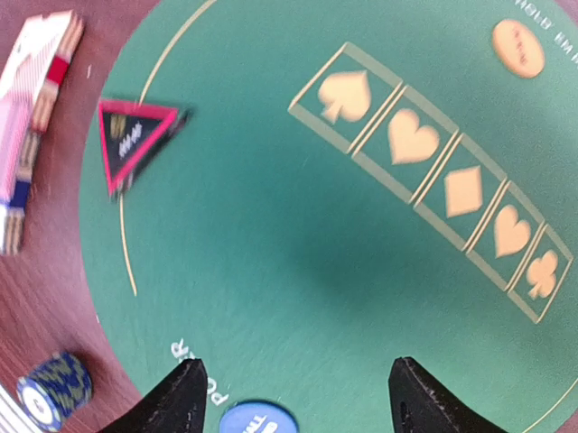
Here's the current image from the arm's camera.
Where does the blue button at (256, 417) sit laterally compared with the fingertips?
left by 1 in
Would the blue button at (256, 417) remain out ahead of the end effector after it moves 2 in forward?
no
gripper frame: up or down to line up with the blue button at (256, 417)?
down
